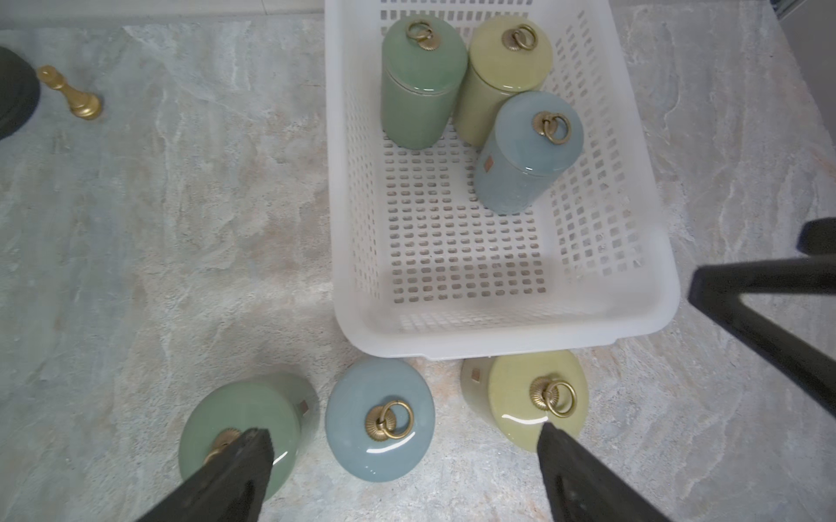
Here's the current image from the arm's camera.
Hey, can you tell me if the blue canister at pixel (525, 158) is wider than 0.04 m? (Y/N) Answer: Y
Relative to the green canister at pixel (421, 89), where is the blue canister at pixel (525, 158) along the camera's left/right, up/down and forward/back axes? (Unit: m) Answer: right: 0.090, down: 0.061 and back: 0.008
